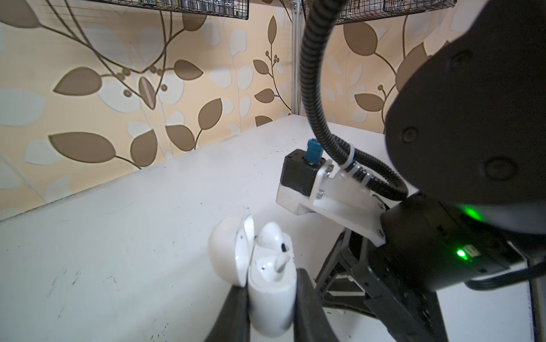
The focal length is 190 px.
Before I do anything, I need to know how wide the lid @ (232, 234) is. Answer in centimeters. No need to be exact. Just about 2cm.
